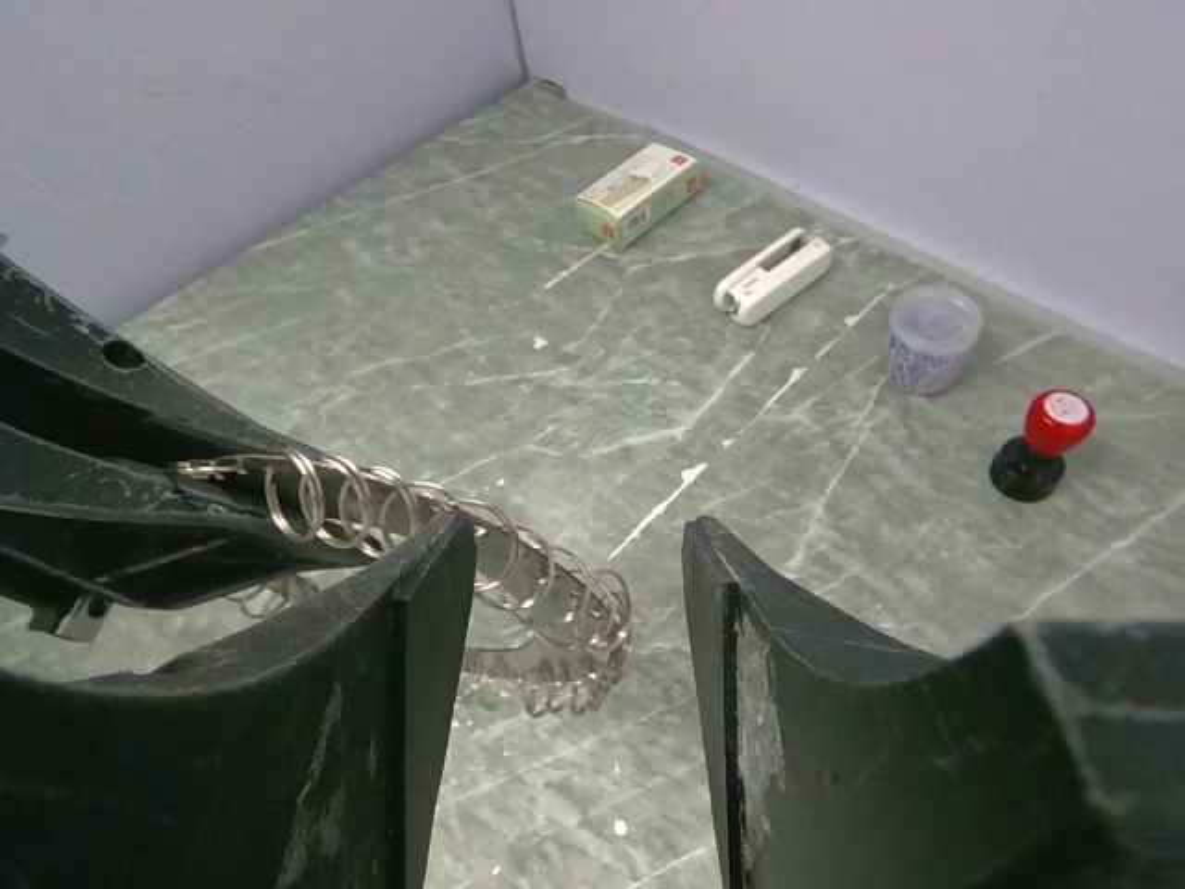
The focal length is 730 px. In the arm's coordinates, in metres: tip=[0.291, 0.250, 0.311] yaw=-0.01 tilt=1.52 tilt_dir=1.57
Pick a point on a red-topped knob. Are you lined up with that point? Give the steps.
Red-topped knob: at (1060, 421)
Going straight down, the gripper lands at: (661, 804)
Error right in the picture ≈ 0.243 m
Error up in the picture ≈ 0.186 m
Picture right, in the arm's axes = (cos(yaw), sin(yaw)) = (cos(-0.01), sin(-0.01)) = (1.000, -0.010)
Picture up, in the arm's axes = (-sin(yaw), cos(yaw)) = (0.010, 1.000)
Move = error right × picture right + error up × picture up = 0.243 × (1.000, -0.010) + 0.186 × (0.010, 1.000) = (0.245, 0.184) m
New position = tip + move = (0.291, 0.250) + (0.245, 0.184) = (0.536, 0.434) m
Distance to move = √(0.245² + 0.184²) = 0.306 m
Lined up (within 0.02 m)? 0.306 ≥ 0.02, so no
